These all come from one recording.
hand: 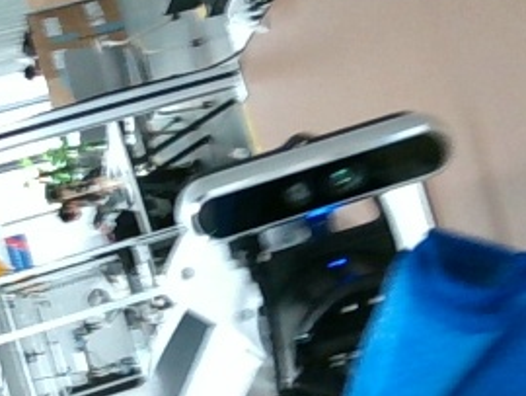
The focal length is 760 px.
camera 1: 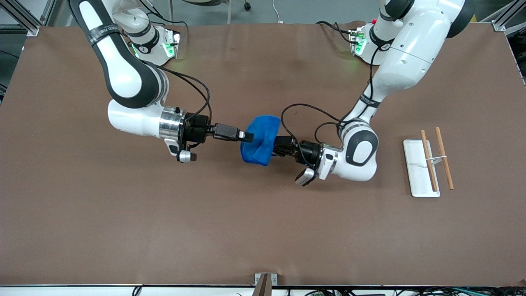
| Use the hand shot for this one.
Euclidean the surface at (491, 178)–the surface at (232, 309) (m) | 0.46 |
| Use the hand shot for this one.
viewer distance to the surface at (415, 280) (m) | 0.21 |
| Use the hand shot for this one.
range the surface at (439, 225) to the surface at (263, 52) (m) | 0.55 |
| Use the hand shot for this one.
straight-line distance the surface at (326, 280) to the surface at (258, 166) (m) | 0.05 |
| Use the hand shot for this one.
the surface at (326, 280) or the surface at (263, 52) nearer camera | surface at (326, 280) |
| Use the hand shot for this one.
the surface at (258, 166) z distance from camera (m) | 0.28 |
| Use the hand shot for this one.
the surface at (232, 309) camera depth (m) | 0.31 |
